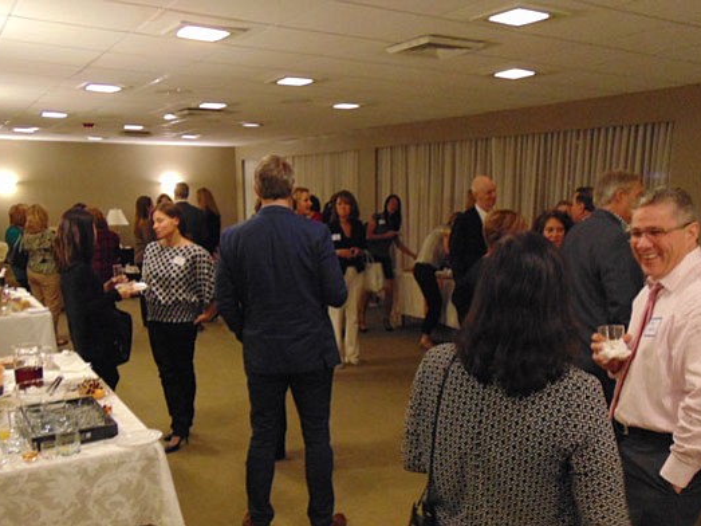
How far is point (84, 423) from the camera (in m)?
2.531
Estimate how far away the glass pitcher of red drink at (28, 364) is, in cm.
303.1
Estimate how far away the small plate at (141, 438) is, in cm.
248.4
